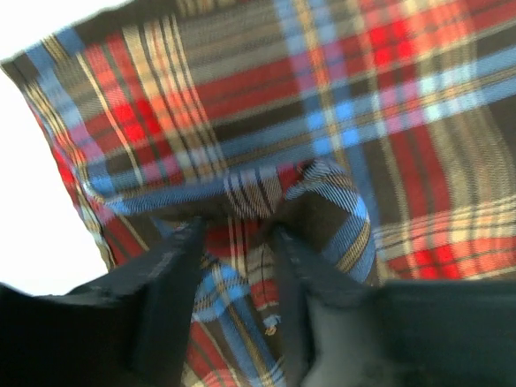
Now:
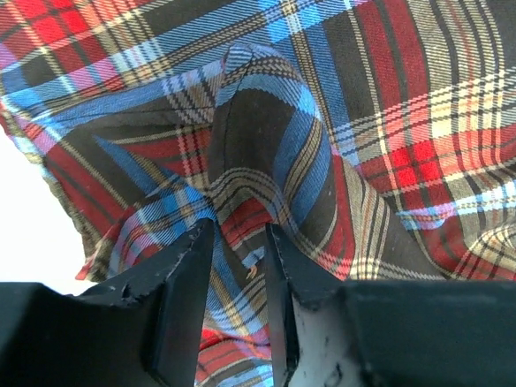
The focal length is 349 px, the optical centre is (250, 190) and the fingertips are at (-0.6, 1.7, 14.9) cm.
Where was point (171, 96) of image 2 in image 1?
[231, 193]
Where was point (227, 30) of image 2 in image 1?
[280, 143]
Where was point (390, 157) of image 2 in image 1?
[413, 257]
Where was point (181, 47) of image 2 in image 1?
[240, 152]
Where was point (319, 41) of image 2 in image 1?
[357, 159]
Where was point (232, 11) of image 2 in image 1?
[285, 129]
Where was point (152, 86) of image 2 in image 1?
[214, 183]
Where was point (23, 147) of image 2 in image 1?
[84, 215]
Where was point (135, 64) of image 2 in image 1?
[198, 164]
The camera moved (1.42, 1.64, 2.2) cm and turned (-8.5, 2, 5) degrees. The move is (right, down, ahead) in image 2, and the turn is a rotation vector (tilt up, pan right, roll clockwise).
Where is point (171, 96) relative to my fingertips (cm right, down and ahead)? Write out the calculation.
In image 1: (231, 193)
Lens distortion: small
Without the rotation = (231, 193) rotated by (8.5, -2, -5) degrees = (217, 143)
Parallax in y = 143 - 96 = 47 px
Pixels from centre = 143 - 190 = -47 px
Depth = (focal length * move down - pixels from centre * move ahead) / parallax = (349 * 1.64 - (-47) * 2.2) / 47 = (572.36 - (-103.4)) / 47 = 675.76 / 47 = 14.4 cm
Right of the camera = (x - centre x) * depth / focal length = (171 - 250) * 14.4 / 349 = -3.3 cm
Down from the camera = (y - centre y) * depth / focal length = (96 - 190) * 14.4 / 349 = -3.9 cm
Offset = (right, down, depth) - fingertips = (-3.3, -3.9, 14.4) - (-0.6, 1.7, 14.9) = (-2.7, -5.6, -0.5) cm
Would closing now pinch that exact spot? no
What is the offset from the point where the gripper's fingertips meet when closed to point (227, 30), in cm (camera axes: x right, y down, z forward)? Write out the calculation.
In image 1: (280, 143)
Lens distortion: small
Without the rotation = (280, 143) rotated by (8.5, -2, -5) degrees = (262, 87)
Parallax in y = 87 - 30 = 57 px
Pixels from centre = 87 - 190 = -103 px
Depth = (focal length * move down - pixels from centre * move ahead) / parallax = (349 * 1.64 - (-103) * 2.2) / 57 = (572.36 - (-226.6)) / 57 = 798.96 / 57 = 14.0 cm
Right of the camera = (x - centre x) * depth / focal length = (227 - 250) * 14.0 / 349 = -0.9 cm
Down from the camera = (y - centre y) * depth / focal length = (30 - 190) * 14.0 / 349 = -6.4 cm
Offset = (right, down, depth) - fingertips = (-0.9, -6.4, 14.0) - (-0.6, 1.7, 14.9) = (-0.3, -8.1, -0.9) cm
Would closing now pinch that exact spot? no
